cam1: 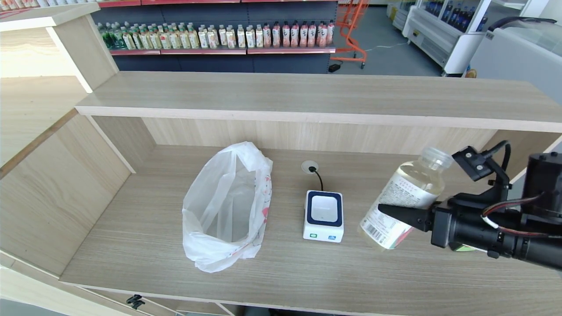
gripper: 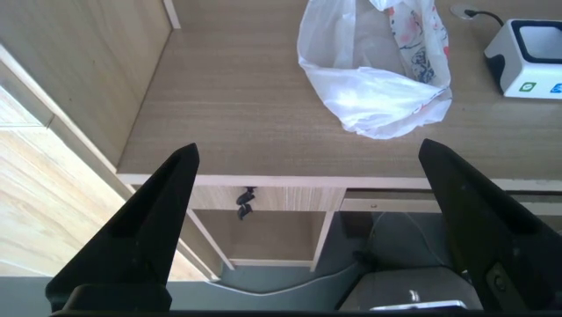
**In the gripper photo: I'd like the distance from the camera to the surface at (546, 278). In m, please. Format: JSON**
{"result_m": 0.067}

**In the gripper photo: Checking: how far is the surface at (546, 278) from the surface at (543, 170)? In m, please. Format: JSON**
{"result_m": 0.437}

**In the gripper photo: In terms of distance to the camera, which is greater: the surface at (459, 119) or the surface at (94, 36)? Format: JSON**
{"result": "surface at (459, 119)"}

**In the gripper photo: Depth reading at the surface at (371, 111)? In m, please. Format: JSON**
{"result_m": 0.389}

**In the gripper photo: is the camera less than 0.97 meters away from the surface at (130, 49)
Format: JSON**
{"result": true}

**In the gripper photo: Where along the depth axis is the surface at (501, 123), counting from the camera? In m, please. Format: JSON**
{"result_m": 0.439}

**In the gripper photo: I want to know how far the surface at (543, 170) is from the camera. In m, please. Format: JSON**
{"result_m": 0.392}

